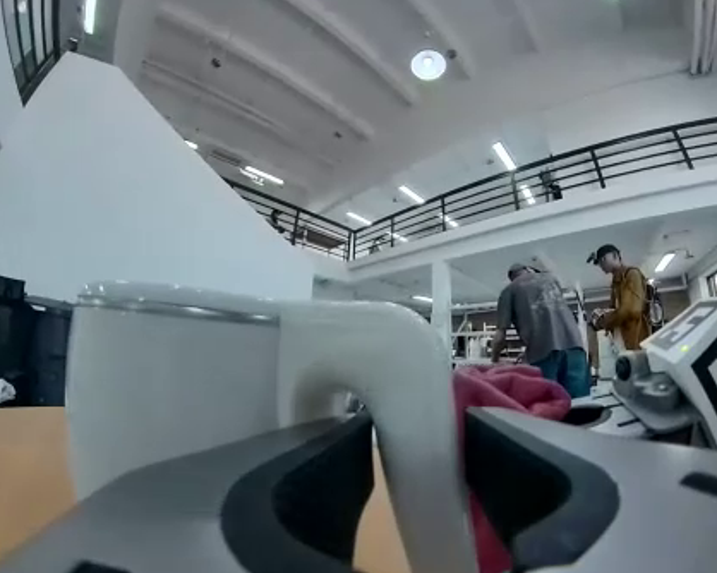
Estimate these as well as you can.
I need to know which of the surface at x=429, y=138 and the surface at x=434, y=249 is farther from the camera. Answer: surface at x=429, y=138
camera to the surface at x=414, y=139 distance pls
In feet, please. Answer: 18.1
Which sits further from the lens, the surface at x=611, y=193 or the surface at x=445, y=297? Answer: surface at x=445, y=297
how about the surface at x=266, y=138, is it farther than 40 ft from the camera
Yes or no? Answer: no
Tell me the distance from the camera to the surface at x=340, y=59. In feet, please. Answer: 14.3
